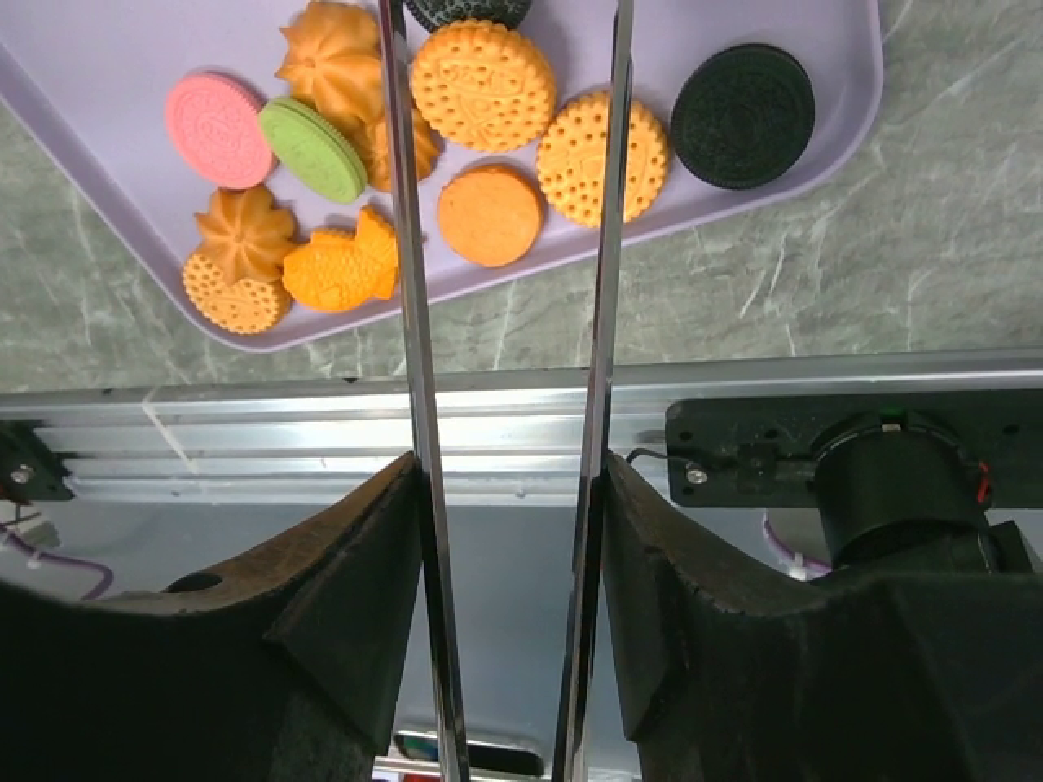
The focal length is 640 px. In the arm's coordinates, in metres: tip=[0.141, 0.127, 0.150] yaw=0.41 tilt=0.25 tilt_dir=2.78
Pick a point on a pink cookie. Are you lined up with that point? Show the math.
Pink cookie: pixel (212, 113)
Where the gripper would land: (581, 223)
Offset right in the image ≈ -0.146 m
Offset up in the image ≈ 0.034 m
Image right, in the arm's axes = (cos(yaw), sin(yaw)) = (cos(0.41), sin(0.41)) = (0.917, 0.399)
Image up, in the arm's axes = (-sin(yaw), cos(yaw)) = (-0.399, 0.917)
Move = offset right × image right + offset up × image up = -0.146 × (0.917, 0.399) + 0.034 × (-0.399, 0.917) = (-0.147, -0.027) m
Goal = tip + move = (0.141, 0.127) + (-0.147, -0.027) = (-0.006, 0.100) m
Distance to move = √((-0.147)² + (-0.027)²) = 0.149 m
Lined up (within 0.02 m)? 0.149 ≥ 0.02, so no
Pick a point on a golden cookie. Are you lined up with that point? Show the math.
Golden cookie: pixel (245, 308)
Where the gripper would land: (581, 223)
Offset right in the image ≈ -0.157 m
Offset up in the image ≈ -0.054 m
Image right, in the arm's axes = (cos(yaw), sin(yaw)) = (cos(0.41), sin(0.41)) = (0.917, 0.399)
Image up, in the arm's axes = (-sin(yaw), cos(yaw)) = (-0.399, 0.917)
Move = offset right × image right + offset up × image up = -0.157 × (0.917, 0.399) + (-0.054) × (-0.399, 0.917) = (-0.122, -0.112) m
Goal = tip + move = (0.141, 0.127) + (-0.122, -0.112) = (0.019, 0.015) m
Distance to move = √((-0.122)² + (-0.112)²) = 0.166 m
Lined up (within 0.02 m)? 0.166 ≥ 0.02, so no
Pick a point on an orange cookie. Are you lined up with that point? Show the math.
Orange cookie: pixel (483, 80)
Where the gripper would land: (581, 223)
Offset right in the image ≈ -0.033 m
Offset up in the image ≈ 0.052 m
Image right, in the arm's axes = (cos(yaw), sin(yaw)) = (cos(0.41), sin(0.41)) = (0.917, 0.399)
Image up, in the arm's axes = (-sin(yaw), cos(yaw)) = (-0.399, 0.917)
Move = offset right × image right + offset up × image up = -0.033 × (0.917, 0.399) + 0.052 × (-0.399, 0.917) = (-0.051, 0.035) m
Goal = tip + move = (0.141, 0.127) + (-0.051, 0.035) = (0.090, 0.162) m
Distance to move = √((-0.051)² + 0.035²) = 0.062 m
Lined up (within 0.02 m)? 0.062 ≥ 0.02, so no
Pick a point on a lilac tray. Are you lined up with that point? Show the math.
Lilac tray: pixel (88, 69)
Where the gripper would land: (581, 223)
Offset right in the image ≈ -0.197 m
Offset up in the image ≈ 0.046 m
Image right, in the arm's axes = (cos(yaw), sin(yaw)) = (cos(0.41), sin(0.41)) = (0.917, 0.399)
Image up, in the arm's axes = (-sin(yaw), cos(yaw)) = (-0.399, 0.917)
Move = offset right × image right + offset up × image up = -0.197 × (0.917, 0.399) + 0.046 × (-0.399, 0.917) = (-0.199, -0.036) m
Goal = tip + move = (0.141, 0.127) + (-0.199, -0.036) = (-0.058, 0.091) m
Distance to move = √((-0.199)² + (-0.036)²) = 0.202 m
Lined up (within 0.02 m)? 0.202 ≥ 0.02, so no
